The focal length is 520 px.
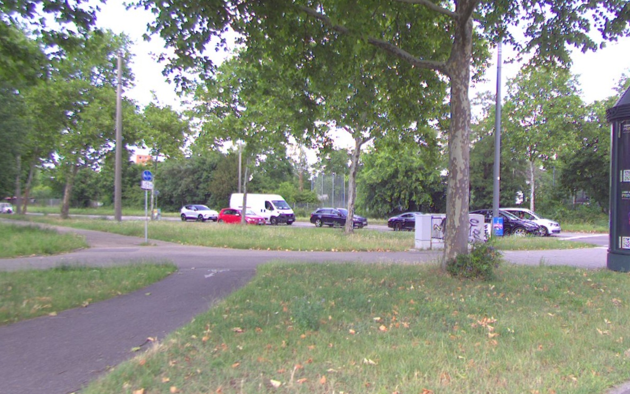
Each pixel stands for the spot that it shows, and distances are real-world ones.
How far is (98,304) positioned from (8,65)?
6.21m

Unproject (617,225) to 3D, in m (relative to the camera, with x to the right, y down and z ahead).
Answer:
(8.26, 0.75, 13.76)

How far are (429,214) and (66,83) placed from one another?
103 ft

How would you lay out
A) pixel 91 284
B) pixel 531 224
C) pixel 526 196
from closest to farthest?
pixel 91 284 < pixel 531 224 < pixel 526 196

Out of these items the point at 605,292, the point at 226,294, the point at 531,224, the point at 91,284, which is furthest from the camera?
the point at 531,224

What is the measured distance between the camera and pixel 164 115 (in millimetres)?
39979

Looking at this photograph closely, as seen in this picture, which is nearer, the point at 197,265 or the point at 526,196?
the point at 197,265

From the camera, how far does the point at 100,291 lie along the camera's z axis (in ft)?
27.7

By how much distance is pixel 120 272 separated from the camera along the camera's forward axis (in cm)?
1102

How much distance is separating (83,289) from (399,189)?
1813 inches

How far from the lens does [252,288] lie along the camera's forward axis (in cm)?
834

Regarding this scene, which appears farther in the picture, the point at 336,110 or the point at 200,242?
the point at 336,110

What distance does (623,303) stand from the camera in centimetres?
742

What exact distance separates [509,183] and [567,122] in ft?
28.2

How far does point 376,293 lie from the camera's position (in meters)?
8.18

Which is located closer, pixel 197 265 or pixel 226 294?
pixel 226 294

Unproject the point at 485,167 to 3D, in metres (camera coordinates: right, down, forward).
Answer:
(17.70, -3.00, 53.29)

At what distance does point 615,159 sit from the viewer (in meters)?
13.9

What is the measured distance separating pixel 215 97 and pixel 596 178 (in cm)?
3793

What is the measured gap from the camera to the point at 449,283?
9.07m

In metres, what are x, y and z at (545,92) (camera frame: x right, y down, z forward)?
(20.80, -9.08, 46.07)

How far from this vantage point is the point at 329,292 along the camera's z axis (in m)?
7.87

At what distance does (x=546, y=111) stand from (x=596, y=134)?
26.9 feet
